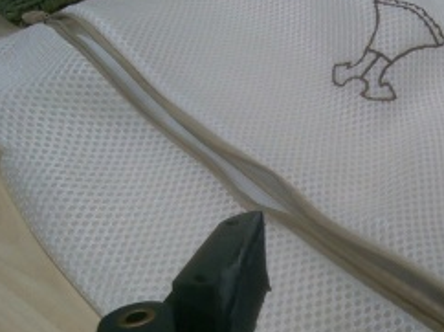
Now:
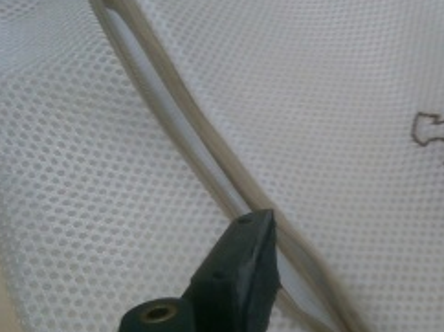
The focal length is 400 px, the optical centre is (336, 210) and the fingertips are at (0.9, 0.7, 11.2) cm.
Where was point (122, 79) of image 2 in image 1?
[96, 77]
